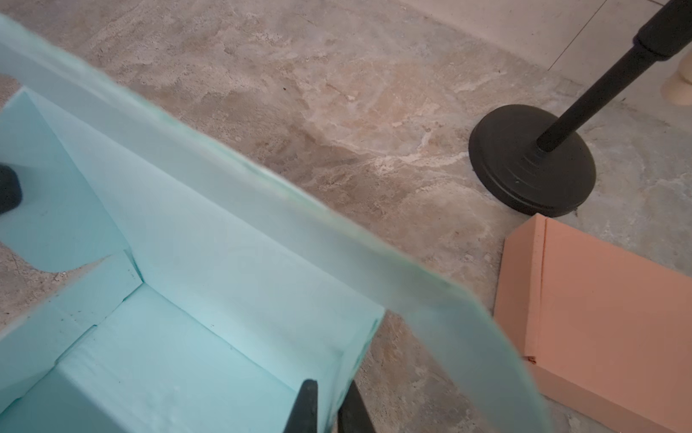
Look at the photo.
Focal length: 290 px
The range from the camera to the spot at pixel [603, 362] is 18 cm.
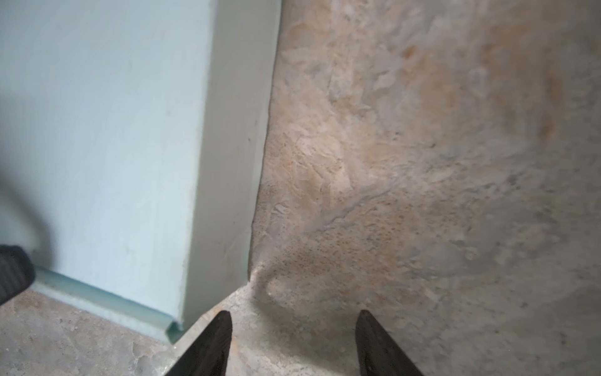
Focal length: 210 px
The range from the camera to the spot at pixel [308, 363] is 10 cm.
